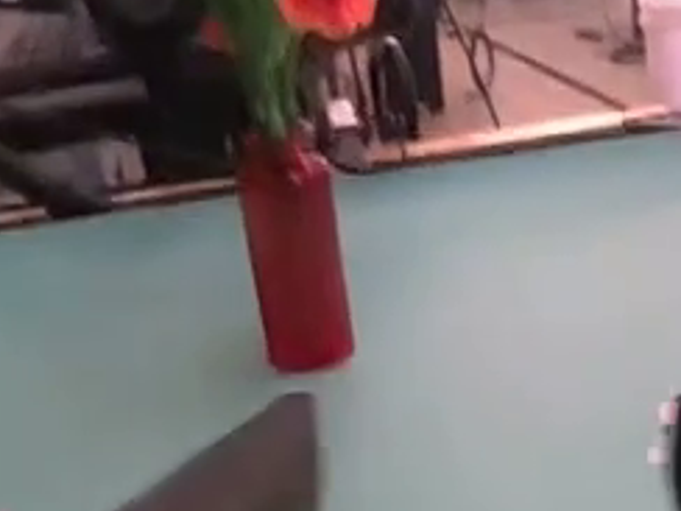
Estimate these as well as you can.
**Not the length, the width: how wide is the red vase at x=294, y=252?**
Around 4.9 cm, I'd say.

**Sanity check: how long is the red vase at x=294, y=252 really?**
I'd say 12.6 cm.

